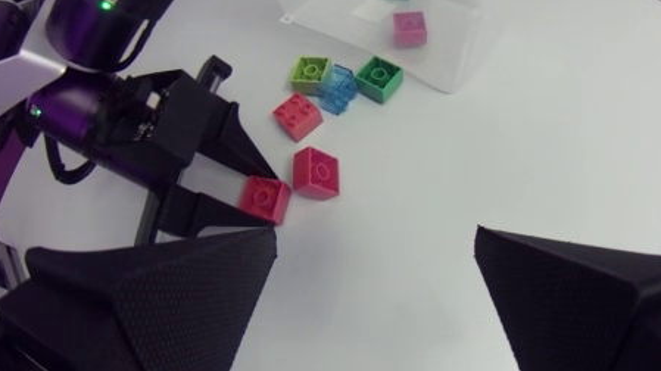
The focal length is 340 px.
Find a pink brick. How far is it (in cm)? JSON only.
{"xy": [315, 175], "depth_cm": 24.8}
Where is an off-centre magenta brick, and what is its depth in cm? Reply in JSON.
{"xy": [264, 200], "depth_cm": 24.7}
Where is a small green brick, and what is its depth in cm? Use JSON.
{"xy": [382, 75], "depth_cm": 30.2}
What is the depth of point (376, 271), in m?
0.235
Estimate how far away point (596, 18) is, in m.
0.351
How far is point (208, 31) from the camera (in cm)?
38.5
